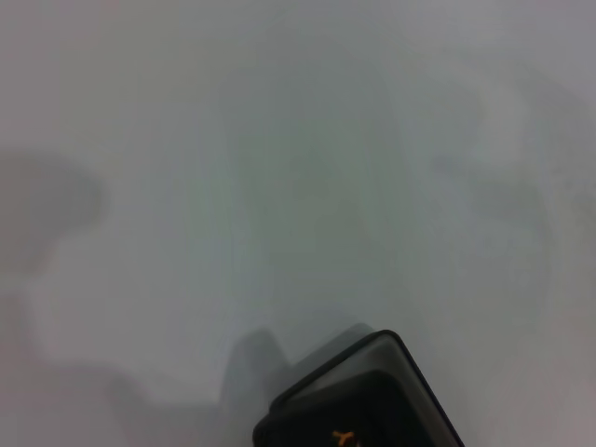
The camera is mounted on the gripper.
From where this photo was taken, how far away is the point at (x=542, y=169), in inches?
That's 12.3 inches.
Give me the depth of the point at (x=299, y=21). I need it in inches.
I'd say 11.6 inches.
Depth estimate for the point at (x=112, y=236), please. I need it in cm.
That's 24.0 centimetres.
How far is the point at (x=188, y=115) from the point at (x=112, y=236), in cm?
~6.6 centimetres
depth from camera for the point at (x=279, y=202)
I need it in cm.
Estimated at 26.5 centimetres.
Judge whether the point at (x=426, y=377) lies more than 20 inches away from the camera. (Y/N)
N
